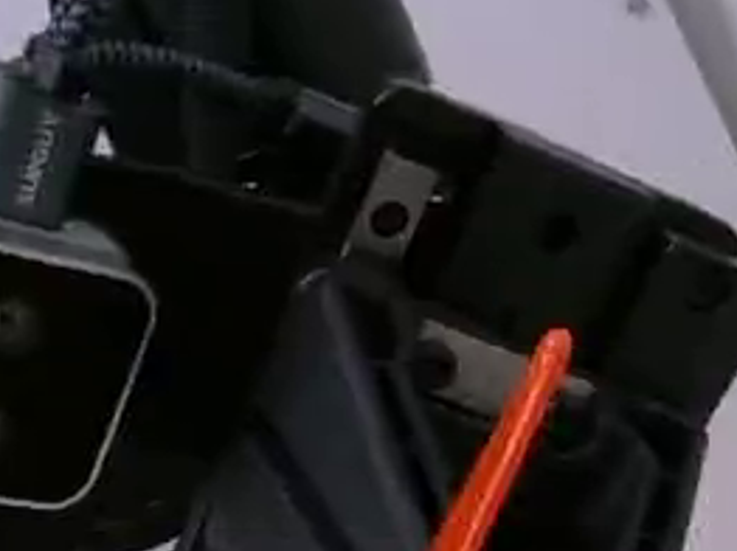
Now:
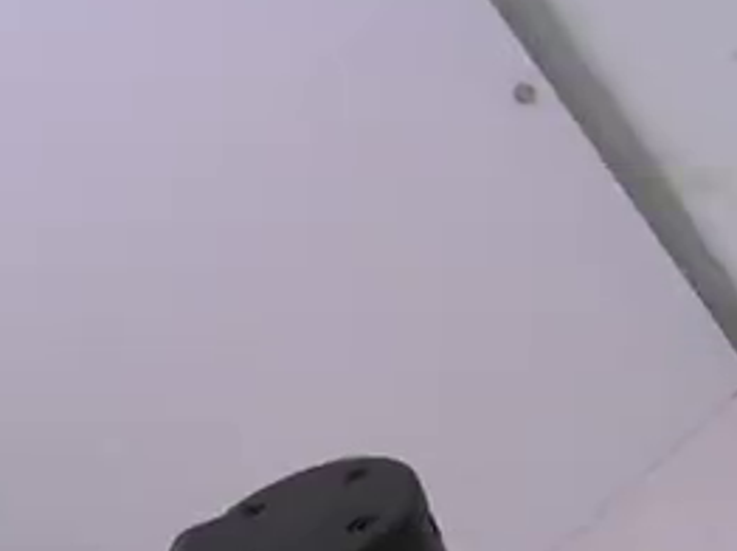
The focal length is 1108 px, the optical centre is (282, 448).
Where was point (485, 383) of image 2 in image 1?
hidden
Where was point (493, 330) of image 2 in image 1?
hidden
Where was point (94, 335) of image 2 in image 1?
hidden
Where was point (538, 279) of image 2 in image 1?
hidden
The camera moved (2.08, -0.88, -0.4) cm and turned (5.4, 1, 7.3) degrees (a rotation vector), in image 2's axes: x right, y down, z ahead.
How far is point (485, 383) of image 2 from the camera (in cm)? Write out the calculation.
Same point in image 1: hidden, so can't triangulate
Depth ≈ 86.3 cm
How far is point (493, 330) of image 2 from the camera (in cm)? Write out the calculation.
Same point in image 1: hidden, so can't triangulate
Depth ≈ 85.5 cm
